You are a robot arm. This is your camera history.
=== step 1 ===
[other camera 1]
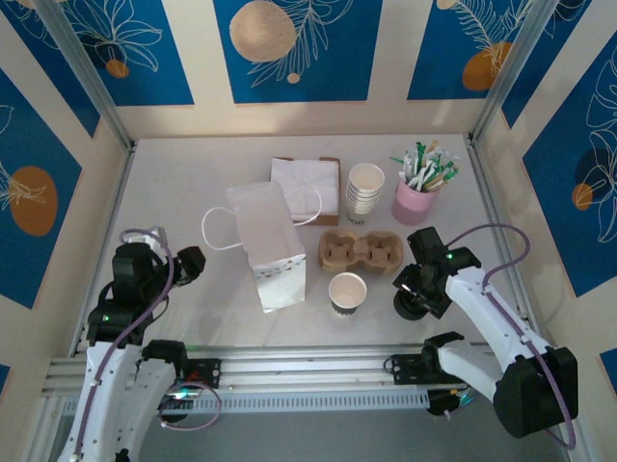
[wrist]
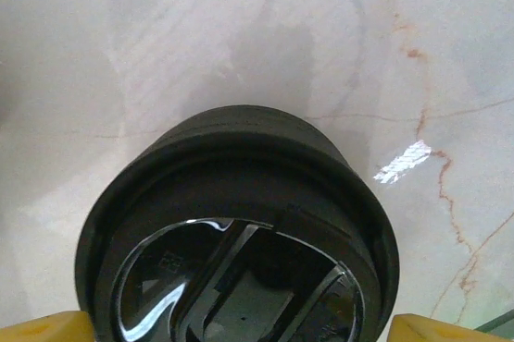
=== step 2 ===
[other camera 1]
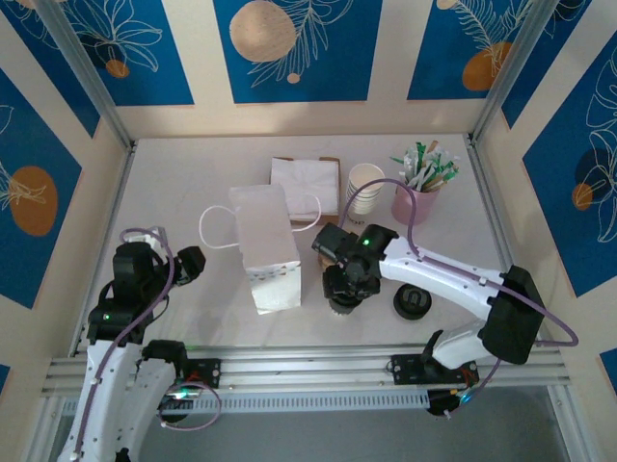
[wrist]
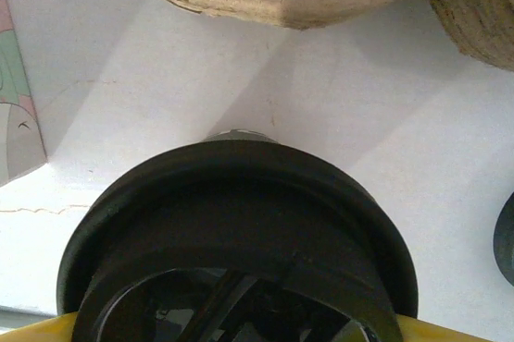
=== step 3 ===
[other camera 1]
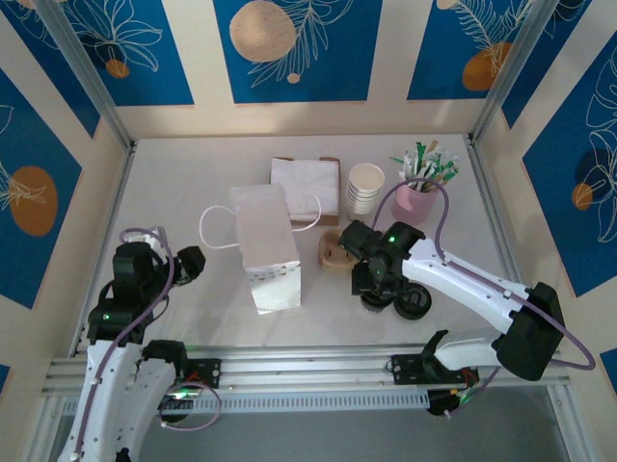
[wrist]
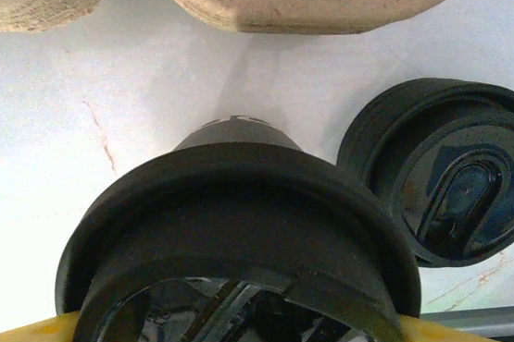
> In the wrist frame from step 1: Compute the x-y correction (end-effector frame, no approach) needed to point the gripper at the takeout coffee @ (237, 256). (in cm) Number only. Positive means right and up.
-0.1, 2.3
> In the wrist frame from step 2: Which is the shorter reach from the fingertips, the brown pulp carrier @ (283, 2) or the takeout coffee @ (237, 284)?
takeout coffee
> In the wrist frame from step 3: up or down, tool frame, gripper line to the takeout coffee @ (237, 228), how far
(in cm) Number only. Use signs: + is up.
3.5
